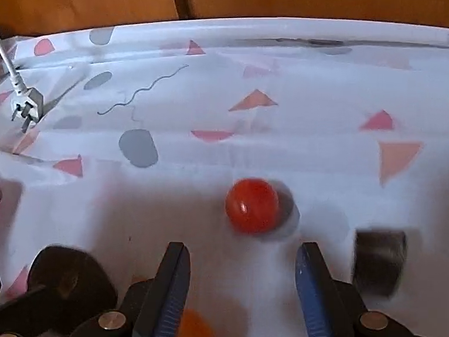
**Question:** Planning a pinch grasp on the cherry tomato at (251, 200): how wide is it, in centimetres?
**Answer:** 2.8

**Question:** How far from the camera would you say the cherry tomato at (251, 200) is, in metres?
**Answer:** 0.188

